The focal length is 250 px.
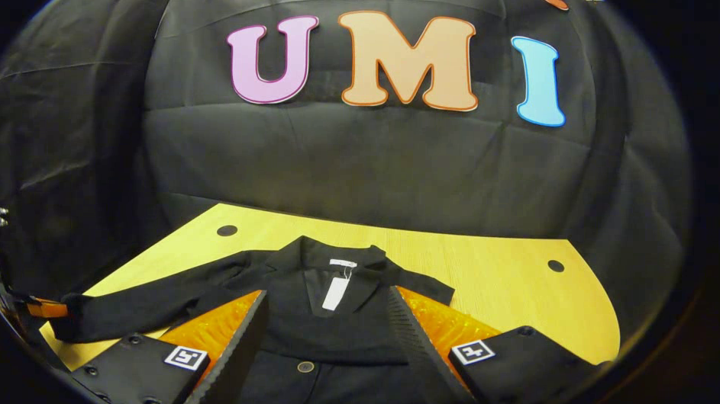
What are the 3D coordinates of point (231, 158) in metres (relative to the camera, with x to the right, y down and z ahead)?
(-0.406, -0.164, 0.723)

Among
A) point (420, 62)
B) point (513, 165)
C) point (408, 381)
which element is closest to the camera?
point (408, 381)

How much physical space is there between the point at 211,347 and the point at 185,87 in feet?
3.12

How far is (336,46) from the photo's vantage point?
1.807 feet

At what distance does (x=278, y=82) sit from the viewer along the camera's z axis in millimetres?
616

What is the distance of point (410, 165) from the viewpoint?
0.66 metres

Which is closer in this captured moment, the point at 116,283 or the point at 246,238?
the point at 116,283

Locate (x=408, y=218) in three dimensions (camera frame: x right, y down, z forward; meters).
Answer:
(0.140, 0.051, 0.716)

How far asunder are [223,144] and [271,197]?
0.26 metres

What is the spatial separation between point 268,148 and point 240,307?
0.67m

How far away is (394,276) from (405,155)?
1.197 ft

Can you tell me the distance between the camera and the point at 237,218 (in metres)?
0.67

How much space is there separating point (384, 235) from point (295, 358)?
1.379 ft

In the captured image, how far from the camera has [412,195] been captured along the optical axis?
69.0 centimetres

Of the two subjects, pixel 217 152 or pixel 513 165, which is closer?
pixel 513 165

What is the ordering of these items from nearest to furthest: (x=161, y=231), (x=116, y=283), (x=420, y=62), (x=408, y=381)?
(x=408, y=381) < (x=116, y=283) < (x=420, y=62) < (x=161, y=231)

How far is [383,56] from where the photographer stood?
0.55 metres

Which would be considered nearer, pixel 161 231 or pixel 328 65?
pixel 328 65

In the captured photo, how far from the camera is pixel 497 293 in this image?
1.390ft

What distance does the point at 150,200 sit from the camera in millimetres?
832

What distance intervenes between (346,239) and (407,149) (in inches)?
12.18

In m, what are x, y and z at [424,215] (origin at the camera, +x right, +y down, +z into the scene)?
(0.185, 0.041, 0.705)

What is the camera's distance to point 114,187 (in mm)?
611
